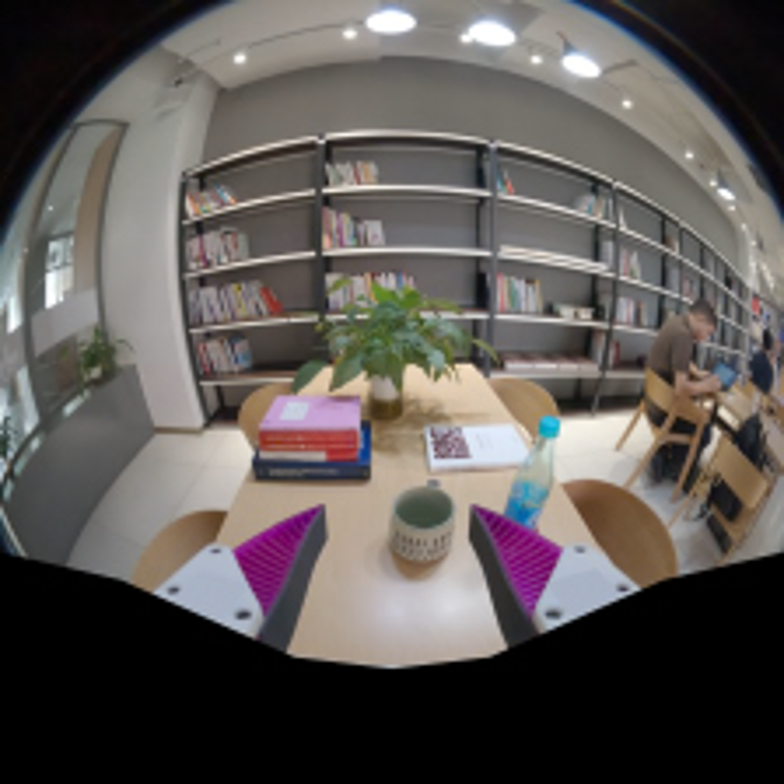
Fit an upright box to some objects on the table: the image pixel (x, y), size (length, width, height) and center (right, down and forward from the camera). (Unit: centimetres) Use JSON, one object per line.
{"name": "patterned ceramic mug", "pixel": [421, 519], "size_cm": [9.9, 9.6, 9.2], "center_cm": [4.8, 21.2, 44.3]}

